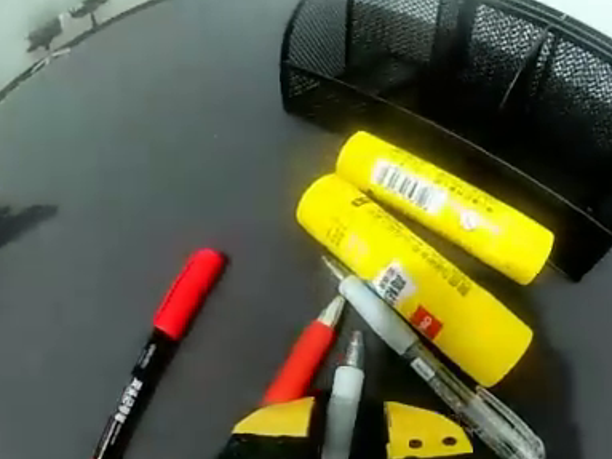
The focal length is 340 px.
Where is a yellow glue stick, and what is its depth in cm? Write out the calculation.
Position in the image: (445, 203)
Edge pixels: (430, 227), (459, 179)
Apparent span = sqrt((459 - 430)^2 + (227 - 179)^2) = 56 px
Actual span: about 2.6 cm
Distance from the camera = focal length * actual span / apparent span = 340 * 2.6 / 56 = 15.8 cm
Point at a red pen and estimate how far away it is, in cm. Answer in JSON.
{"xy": [200, 272], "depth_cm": 13.8}
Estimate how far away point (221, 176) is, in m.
0.183
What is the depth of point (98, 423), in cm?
10.0
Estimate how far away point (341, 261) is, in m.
0.153
